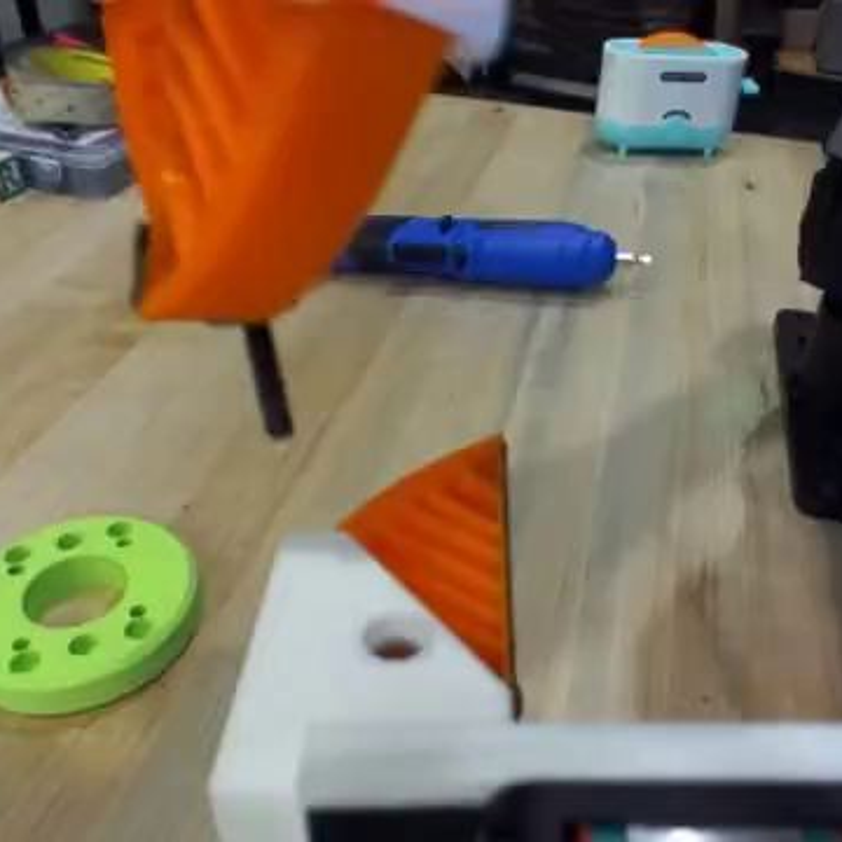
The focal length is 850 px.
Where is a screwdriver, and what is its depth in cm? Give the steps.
Location: (504, 253)
Edges: (492, 284), (495, 221)
Apparent span = √((495 − 492)² + (284 − 221)²) = 63 px
True span ≈ 4.1 cm
Depth = focal length × true span / apparent span = 850 × 4.1 / 63 = 55.3 cm
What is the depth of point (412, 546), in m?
0.14
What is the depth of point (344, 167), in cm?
10.6
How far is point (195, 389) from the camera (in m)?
0.47
